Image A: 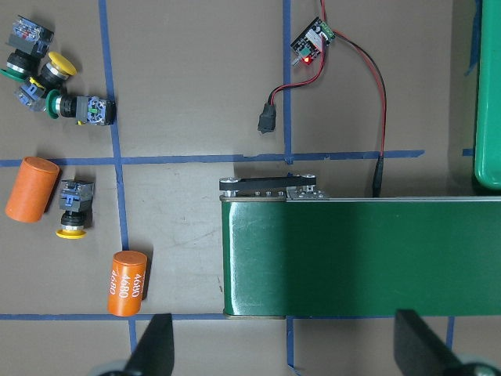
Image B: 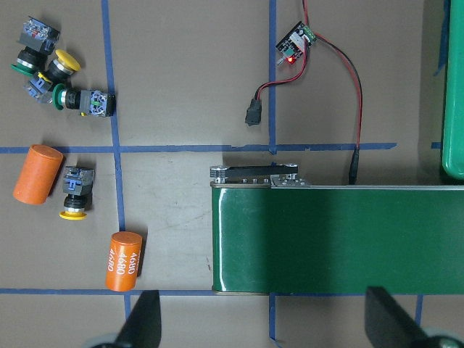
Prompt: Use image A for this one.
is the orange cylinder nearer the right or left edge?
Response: Left

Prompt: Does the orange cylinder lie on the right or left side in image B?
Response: Left

